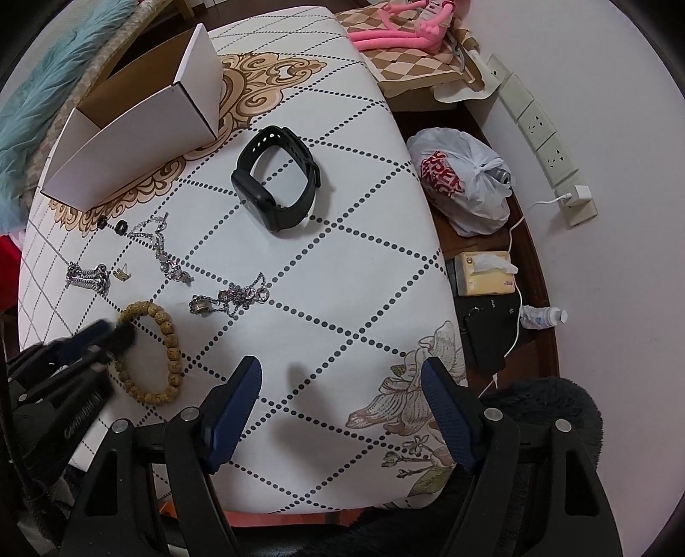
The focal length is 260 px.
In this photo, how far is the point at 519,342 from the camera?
0.530 meters

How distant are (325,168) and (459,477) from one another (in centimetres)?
22.7

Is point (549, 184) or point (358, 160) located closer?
point (358, 160)

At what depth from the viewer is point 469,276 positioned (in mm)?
502

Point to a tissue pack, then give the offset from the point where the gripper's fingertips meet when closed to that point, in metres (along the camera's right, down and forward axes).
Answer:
(484, 273), offset (0.299, -0.073, 0.366)

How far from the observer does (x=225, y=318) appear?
0.150m

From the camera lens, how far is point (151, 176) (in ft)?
0.550

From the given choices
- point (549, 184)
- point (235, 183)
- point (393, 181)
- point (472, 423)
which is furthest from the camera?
point (549, 184)

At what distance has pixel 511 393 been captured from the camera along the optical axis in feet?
0.588

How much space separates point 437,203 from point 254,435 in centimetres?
55.0

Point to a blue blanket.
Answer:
(33, 85)

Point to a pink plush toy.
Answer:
(428, 34)

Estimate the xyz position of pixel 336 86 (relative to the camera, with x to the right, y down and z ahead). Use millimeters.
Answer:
(-4, -171, 172)

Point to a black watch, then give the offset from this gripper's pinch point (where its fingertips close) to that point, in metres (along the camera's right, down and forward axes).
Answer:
(279, 185), offset (-0.041, -0.106, 0.031)

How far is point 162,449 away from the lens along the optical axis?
55 mm

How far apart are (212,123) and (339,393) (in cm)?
21.3

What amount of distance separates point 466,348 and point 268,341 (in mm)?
508

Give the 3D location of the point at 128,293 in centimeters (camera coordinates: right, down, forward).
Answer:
(-16.4, 0.2, 15.5)

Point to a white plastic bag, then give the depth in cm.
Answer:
(467, 179), 43.0 cm

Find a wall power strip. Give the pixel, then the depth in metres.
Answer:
(543,141), 0.355 metres

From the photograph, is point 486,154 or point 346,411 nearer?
point 346,411

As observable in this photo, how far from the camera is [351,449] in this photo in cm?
13.8

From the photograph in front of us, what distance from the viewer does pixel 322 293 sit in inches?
5.93
